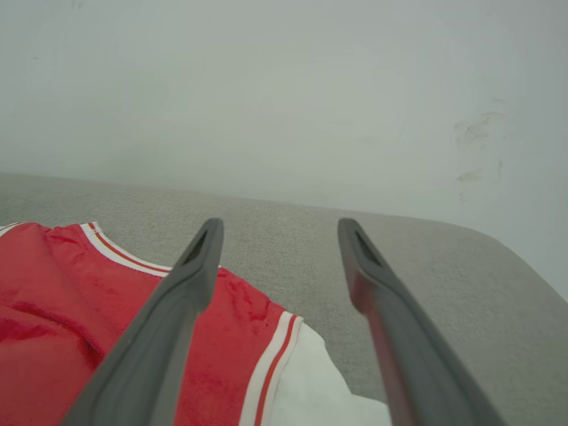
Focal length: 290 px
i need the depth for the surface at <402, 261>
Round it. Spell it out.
Thirteen inches.
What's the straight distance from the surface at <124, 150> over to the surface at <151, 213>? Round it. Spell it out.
Thirteen inches.
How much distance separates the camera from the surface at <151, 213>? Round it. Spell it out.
Fourteen inches.
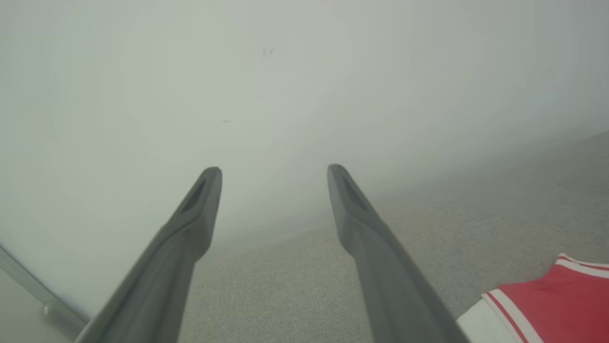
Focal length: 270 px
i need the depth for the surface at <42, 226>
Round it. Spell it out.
Twenty inches.
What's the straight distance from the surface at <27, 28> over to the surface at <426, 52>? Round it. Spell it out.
Twenty-six inches.
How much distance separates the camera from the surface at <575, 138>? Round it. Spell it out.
Twenty-five inches.
